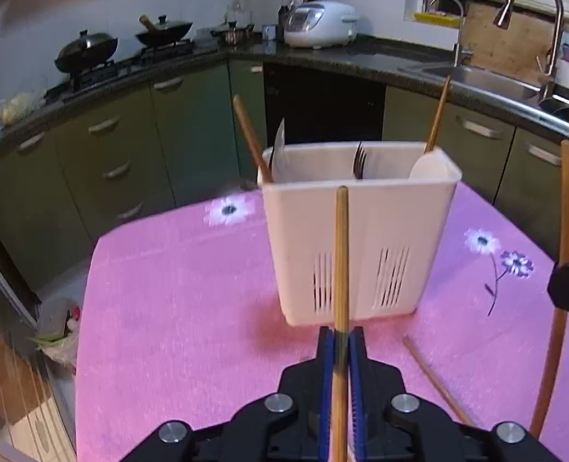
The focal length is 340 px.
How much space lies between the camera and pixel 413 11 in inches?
48.83

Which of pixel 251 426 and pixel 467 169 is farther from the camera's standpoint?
pixel 467 169

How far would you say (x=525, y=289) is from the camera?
318mm

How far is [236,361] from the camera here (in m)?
0.290

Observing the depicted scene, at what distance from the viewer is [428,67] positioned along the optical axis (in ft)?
3.226

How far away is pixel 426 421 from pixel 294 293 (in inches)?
8.70

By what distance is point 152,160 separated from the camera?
1.468 m

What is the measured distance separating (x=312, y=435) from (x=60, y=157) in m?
1.474

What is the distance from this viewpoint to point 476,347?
272mm

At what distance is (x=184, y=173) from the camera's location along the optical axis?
162.4 cm

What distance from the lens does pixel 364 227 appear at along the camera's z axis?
23.8cm

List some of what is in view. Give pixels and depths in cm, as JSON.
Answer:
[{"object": "steel sink", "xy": [480, 77], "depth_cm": 94.3}, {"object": "desk", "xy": [168, 312], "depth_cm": 34.1}, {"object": "utensil holder", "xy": [360, 246], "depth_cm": 25.0}, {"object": "dark stone counter", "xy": [332, 55], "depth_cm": 114.0}]

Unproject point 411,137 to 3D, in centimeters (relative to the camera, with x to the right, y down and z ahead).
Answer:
(36.6, -28.1, 92.0)

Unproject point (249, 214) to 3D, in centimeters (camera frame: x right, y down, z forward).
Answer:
(-4.9, -2.4, 47.1)

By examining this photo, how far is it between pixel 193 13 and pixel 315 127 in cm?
126.3

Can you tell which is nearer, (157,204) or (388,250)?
(388,250)

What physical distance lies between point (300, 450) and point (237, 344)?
252 millimetres

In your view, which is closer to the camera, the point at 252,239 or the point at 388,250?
the point at 388,250
